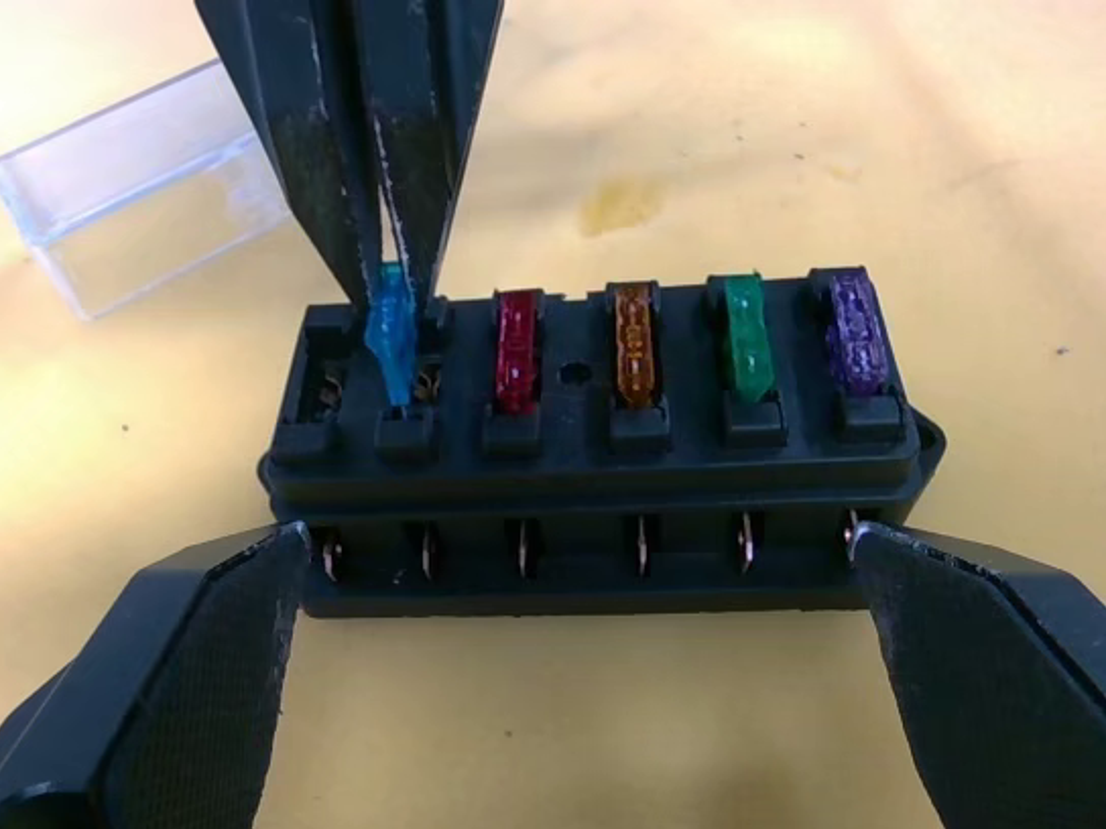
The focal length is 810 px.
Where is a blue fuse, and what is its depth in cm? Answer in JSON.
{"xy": [389, 330], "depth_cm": 12.1}
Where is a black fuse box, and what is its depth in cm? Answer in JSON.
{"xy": [704, 498], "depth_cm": 12.0}
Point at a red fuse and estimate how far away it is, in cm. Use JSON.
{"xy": [515, 305], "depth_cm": 13.1}
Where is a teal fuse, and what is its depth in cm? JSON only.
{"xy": [751, 370], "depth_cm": 11.8}
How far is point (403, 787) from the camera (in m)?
0.119
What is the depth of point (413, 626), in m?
0.137
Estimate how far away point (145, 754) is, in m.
0.061
